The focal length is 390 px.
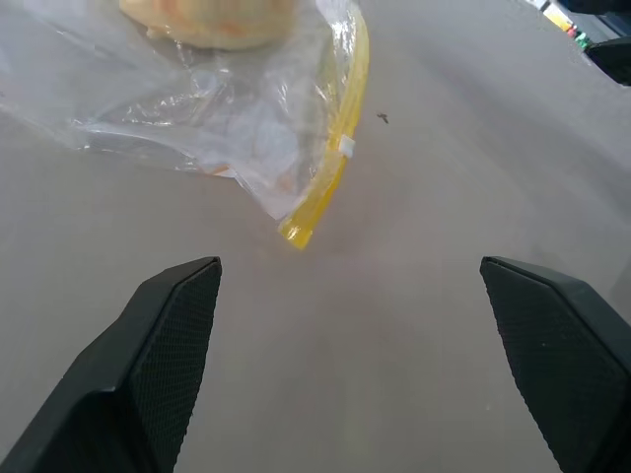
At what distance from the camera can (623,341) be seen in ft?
0.20

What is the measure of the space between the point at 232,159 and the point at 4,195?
3.04 inches

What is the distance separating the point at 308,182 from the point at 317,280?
0.04m

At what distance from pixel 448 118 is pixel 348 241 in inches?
6.09

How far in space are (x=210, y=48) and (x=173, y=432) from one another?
0.587ft

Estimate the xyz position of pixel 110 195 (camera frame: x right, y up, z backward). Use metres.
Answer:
(-0.070, 0.014, -0.132)

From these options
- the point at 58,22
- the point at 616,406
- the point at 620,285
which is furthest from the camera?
the point at 620,285

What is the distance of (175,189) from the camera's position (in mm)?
143

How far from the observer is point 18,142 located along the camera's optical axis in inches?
5.07

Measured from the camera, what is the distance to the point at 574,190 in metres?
0.29

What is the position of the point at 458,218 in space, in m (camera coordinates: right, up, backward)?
(0.078, 0.010, -0.211)

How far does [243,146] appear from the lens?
0.17 metres

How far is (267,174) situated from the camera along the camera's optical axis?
0.16 metres

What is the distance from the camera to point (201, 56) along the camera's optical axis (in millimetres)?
185

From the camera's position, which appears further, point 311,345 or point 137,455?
point 311,345

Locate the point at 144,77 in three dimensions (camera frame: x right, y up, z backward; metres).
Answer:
(-0.072, 0.068, -0.163)

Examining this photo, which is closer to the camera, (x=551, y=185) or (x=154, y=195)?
(x=154, y=195)

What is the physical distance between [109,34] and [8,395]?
144mm

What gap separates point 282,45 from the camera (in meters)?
0.21

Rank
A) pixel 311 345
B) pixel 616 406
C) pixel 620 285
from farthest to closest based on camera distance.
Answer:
1. pixel 620 285
2. pixel 311 345
3. pixel 616 406

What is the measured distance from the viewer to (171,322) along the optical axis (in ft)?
0.23

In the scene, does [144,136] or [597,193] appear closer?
[144,136]

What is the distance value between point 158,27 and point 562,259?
255mm
